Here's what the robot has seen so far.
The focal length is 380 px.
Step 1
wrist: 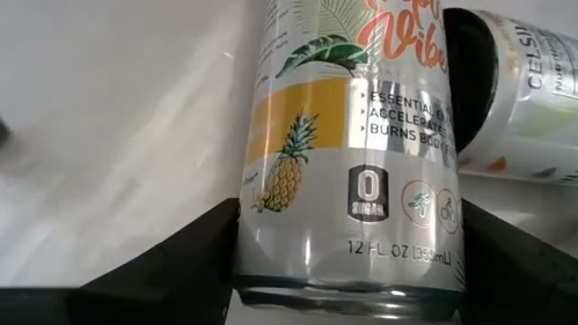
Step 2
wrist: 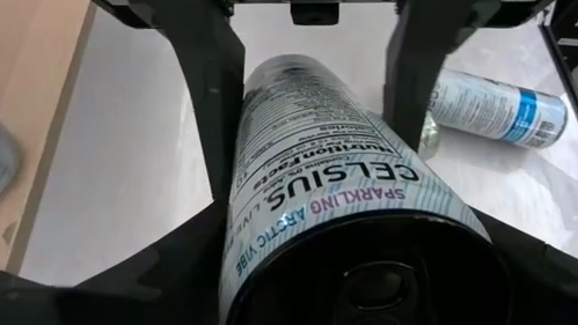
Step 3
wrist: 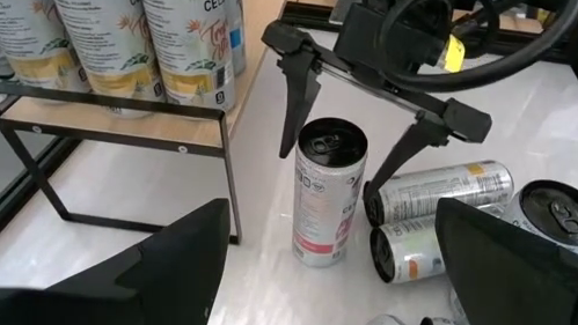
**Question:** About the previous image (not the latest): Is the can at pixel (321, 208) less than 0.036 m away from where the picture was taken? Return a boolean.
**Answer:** False

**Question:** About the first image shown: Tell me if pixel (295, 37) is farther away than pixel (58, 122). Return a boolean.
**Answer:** False

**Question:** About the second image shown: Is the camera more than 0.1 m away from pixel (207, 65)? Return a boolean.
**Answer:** True

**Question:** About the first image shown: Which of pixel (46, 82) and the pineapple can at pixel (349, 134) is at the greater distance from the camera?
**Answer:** Pixel (46, 82).

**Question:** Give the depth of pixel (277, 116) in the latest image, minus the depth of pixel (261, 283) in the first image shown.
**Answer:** 0.469 m.

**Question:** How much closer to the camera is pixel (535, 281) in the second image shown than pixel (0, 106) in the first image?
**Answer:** 0.055 m.

